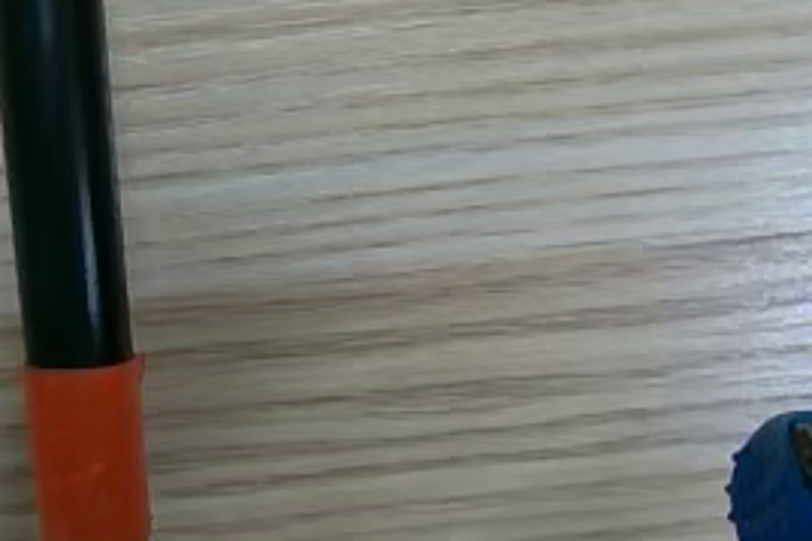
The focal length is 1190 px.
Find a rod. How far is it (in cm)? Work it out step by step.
Position in the image: (58, 143)
Endpoints: (27, 418), (135, 407)
Size in the image = √((135 - 27)² + (418 - 407)²) = 109 px
True size ≈ 1.2 cm
Distance from the camera = focal length · true size / size in the image = 1190 · 1.2 / 109 = 13.1 cm
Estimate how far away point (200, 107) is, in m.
0.15
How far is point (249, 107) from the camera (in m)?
0.15
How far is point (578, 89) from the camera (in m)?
0.15
